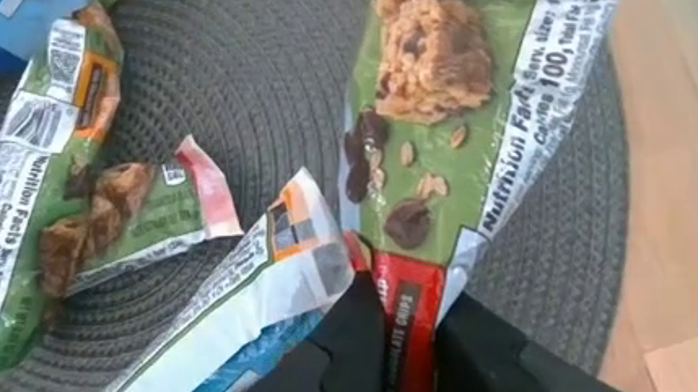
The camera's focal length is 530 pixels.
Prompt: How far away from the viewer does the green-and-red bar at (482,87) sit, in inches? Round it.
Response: 4 inches.

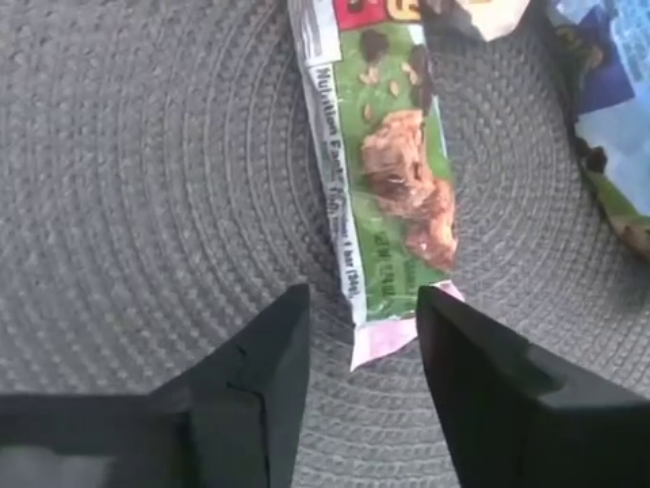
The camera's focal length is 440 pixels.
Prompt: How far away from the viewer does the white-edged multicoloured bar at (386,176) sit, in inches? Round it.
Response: 4 inches.

